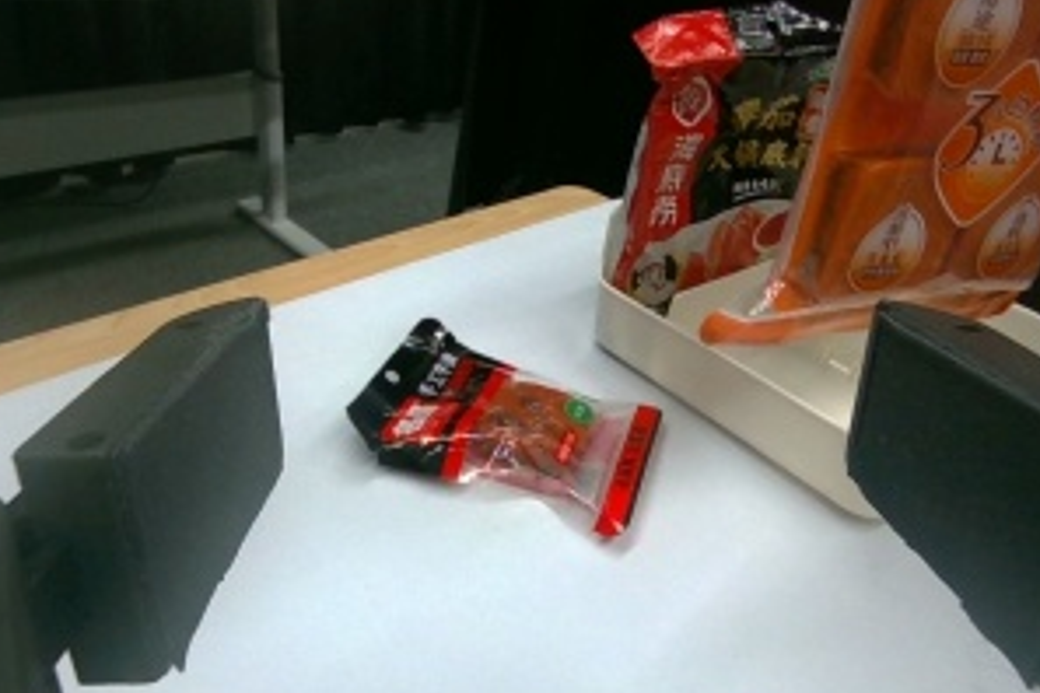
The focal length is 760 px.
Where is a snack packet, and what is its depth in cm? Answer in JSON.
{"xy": [460, 418], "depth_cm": 39.5}
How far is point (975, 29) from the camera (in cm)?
24.7
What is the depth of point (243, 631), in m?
0.30
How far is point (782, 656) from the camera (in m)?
0.32
